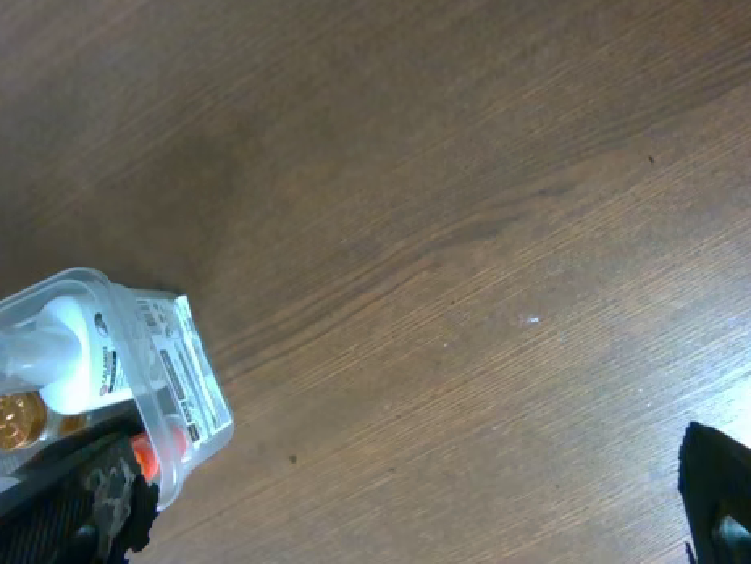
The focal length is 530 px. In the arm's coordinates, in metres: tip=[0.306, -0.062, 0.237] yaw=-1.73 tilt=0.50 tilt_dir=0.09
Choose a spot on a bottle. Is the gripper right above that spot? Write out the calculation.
Bottle: at (54, 356)
Going straight down, the gripper lands at: (441, 347)
Offset right in the image: about -0.185 m
Offset up in the image: about 0.003 m
Image right, in the arm's axes = (cos(yaw), sin(yaw)) = (cos(-1.73), sin(-1.73)) = (-0.159, -0.987)
Image up, in the arm's axes = (-sin(yaw), cos(yaw)) = (0.987, -0.159)
Move = offset right * image right + offset up * image up = -0.185 * (-0.159, -0.987) + 0.003 * (0.987, -0.159) = (0.032, 0.182) m
Goal = tip + move = (0.306, -0.062) + (0.032, 0.182) = (0.338, 0.120) m
Length of the move = sqrt(0.032^2 + 0.182^2) = 0.185 m
Lined up (within 0.02 m)? 0.185 >= 0.02, so no
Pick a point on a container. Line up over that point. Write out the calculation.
Container: at (183, 411)
Going straight down, the gripper lands at: (441, 347)
Offset right in the image: about -0.141 m
Offset up in the image: about -0.032 m
Image right, in the arm's axes = (cos(yaw), sin(yaw)) = (cos(-1.73), sin(-1.73)) = (-0.159, -0.987)
Image up, in the arm's axes = (-sin(yaw), cos(yaw)) = (0.987, -0.159)
Move = offset right * image right + offset up * image up = -0.141 * (-0.159, -0.987) + (-0.032) * (0.987, -0.159) = (-0.009, 0.144) m
Goal = tip + move = (0.306, -0.062) + (-0.009, 0.144) = (0.297, 0.082) m
Length of the move = sqrt((-0.009)^2 + 0.144^2) = 0.144 m
Lined up to begin with (within 0.02 m)? 0.144 >= 0.02, so no
